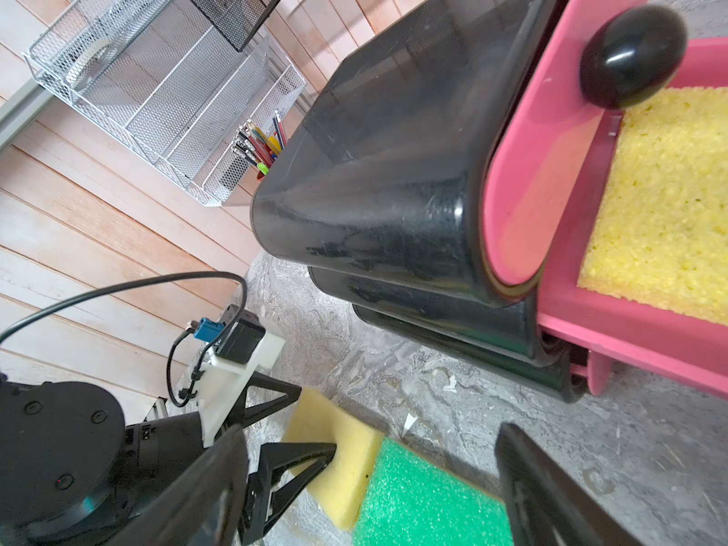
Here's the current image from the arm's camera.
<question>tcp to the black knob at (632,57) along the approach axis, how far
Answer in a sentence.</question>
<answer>The black knob at (632,57) is 0.065 m ahead.</answer>
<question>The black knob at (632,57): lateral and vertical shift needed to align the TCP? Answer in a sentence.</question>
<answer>Adjust 0.090 m right and 0.102 m up.</answer>
